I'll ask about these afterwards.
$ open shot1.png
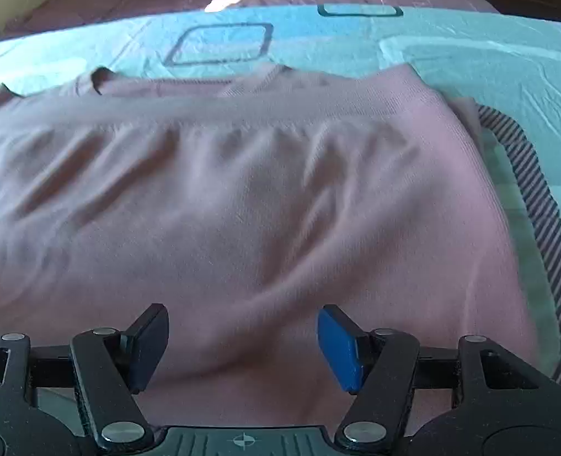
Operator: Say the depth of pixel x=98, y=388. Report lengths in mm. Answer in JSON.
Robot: {"result_mm": 68}
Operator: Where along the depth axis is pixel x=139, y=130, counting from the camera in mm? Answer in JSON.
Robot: {"result_mm": 282}
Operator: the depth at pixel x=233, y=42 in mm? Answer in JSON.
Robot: {"result_mm": 403}
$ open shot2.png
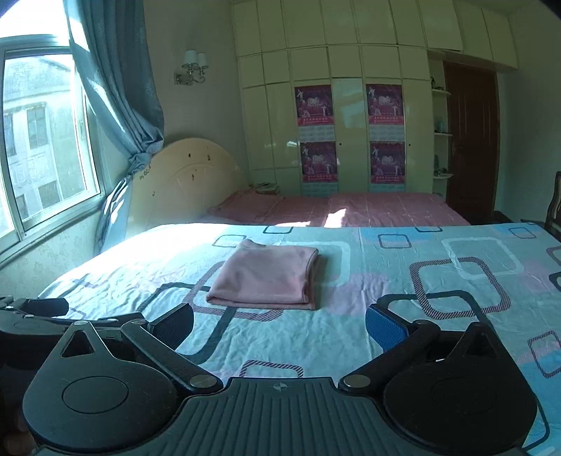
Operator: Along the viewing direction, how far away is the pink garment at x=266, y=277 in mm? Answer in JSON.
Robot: {"result_mm": 616}
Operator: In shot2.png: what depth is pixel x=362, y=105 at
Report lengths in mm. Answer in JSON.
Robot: {"result_mm": 2342}
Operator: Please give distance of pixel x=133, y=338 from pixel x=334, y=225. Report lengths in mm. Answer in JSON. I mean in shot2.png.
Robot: {"result_mm": 1524}
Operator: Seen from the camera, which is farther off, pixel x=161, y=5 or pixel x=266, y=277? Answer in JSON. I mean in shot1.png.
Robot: {"result": "pixel x=161, y=5"}
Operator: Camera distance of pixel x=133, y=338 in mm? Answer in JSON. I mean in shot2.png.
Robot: {"result_mm": 74}
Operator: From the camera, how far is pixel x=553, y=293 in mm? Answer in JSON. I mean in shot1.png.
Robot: {"result_mm": 183}
